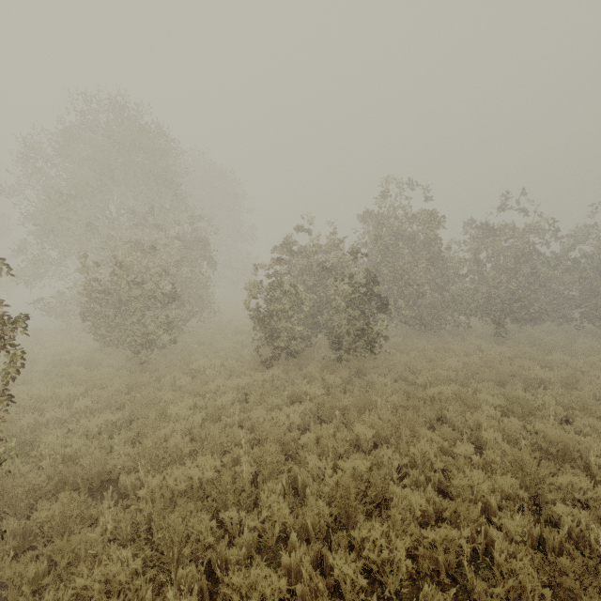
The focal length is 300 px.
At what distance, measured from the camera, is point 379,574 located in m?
3.81

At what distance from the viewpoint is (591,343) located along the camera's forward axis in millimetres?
13602

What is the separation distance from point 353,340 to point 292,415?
4.18 meters

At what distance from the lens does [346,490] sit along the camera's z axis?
4477 mm

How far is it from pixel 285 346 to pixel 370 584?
6.88m

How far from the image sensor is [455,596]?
11.7ft

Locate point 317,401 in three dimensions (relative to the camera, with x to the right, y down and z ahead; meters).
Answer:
(0.45, 2.60, 7.73)

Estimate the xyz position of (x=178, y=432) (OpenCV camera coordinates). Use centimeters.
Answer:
(-244, 264, 602)

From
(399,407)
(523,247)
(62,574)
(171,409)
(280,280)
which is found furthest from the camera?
(523,247)

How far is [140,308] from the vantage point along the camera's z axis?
10492mm

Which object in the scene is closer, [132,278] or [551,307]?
[132,278]

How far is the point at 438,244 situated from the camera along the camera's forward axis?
47.3 feet

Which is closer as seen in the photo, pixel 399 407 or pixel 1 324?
pixel 1 324

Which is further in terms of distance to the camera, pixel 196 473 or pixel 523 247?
pixel 523 247

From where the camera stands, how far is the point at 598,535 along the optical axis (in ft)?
12.3

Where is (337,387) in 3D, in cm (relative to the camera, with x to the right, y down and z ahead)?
(115, 269, 930)

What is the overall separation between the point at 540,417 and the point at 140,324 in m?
12.5

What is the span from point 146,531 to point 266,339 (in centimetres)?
639

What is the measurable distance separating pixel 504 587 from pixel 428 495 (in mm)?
1529

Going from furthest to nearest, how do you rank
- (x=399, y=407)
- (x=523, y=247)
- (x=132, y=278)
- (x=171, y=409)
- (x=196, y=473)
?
(x=523, y=247) > (x=132, y=278) > (x=399, y=407) > (x=171, y=409) > (x=196, y=473)

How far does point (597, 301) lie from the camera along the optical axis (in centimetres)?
1493

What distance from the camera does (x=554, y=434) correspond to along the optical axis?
5973 millimetres

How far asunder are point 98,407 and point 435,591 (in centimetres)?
752
